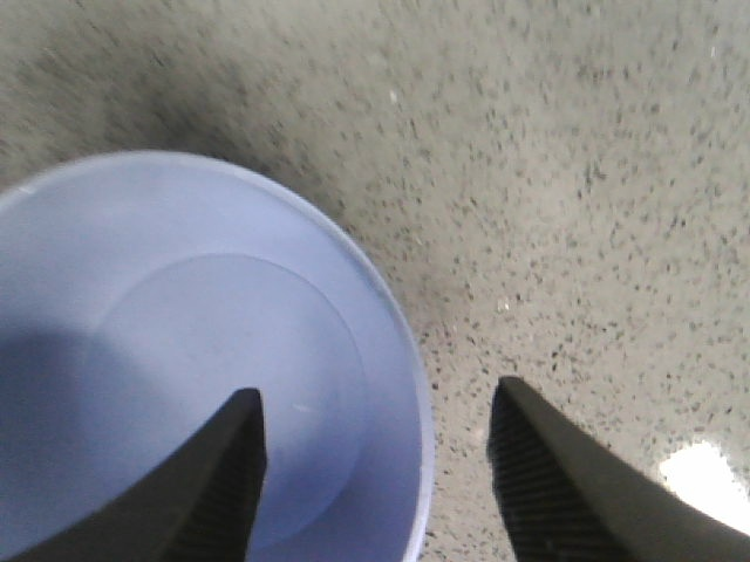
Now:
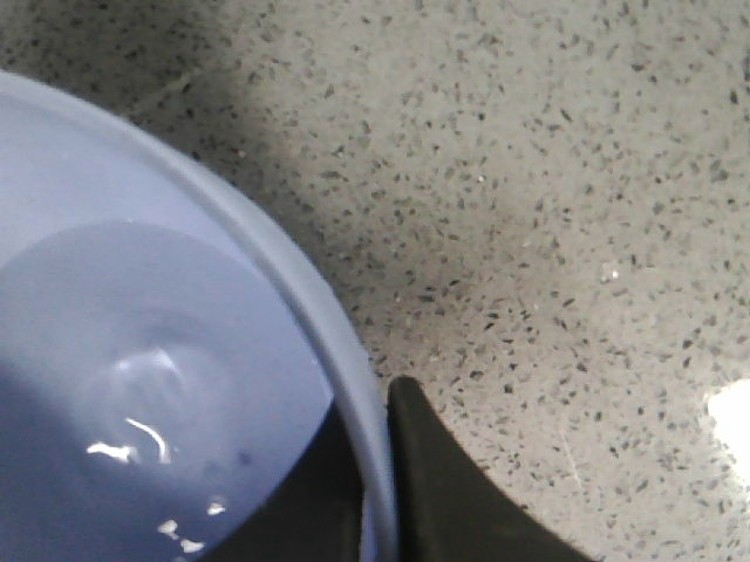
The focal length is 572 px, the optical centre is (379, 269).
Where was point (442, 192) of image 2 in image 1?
[392, 249]
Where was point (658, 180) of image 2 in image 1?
[533, 245]
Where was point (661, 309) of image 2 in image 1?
[537, 331]
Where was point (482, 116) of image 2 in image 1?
[419, 200]
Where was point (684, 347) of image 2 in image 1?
[552, 356]
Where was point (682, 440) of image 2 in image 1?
hidden
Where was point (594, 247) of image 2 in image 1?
[492, 288]
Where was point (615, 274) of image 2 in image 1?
[506, 306]
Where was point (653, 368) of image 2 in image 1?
[531, 371]
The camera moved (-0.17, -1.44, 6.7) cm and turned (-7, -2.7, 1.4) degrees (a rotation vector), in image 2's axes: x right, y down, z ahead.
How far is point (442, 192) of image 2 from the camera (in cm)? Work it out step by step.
Match in image 1: (392, 249)
Lens distortion: small
Corrected for the turn = (392, 249) rotated by (7, 2.7, -1.4) degrees = (418, 178)
Disparity in x = 418 − 442 = -24 px
Pixels from centre = 418 − 379 = 39 px
Depth = (focal length × move right − pixels from centre × move ahead) / disparity = (572 × (-0.17) − 39 × 6.7) / (-24) = (-97.24 − 261.3) / (-24) = -358.54 / (-24) = 14.9 cm
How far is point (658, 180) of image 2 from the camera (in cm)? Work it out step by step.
Match in image 1: (533, 245)
Lens distortion: small
Corrected for the turn = (533, 245) rotated by (7, 2.7, -1.4) degrees = (563, 169)
Disparity in x = 563 − 658 = -95 px
Pixels from centre = 563 − 379 = 184 px
Depth = (focal length × move right − pixels from centre × move ahead) / disparity = (572 × (-0.17) − 184 × 6.7) / (-95) = (-97.24 − 1232.8) / (-95) = -1330.04 / (-95) = 14.0 cm
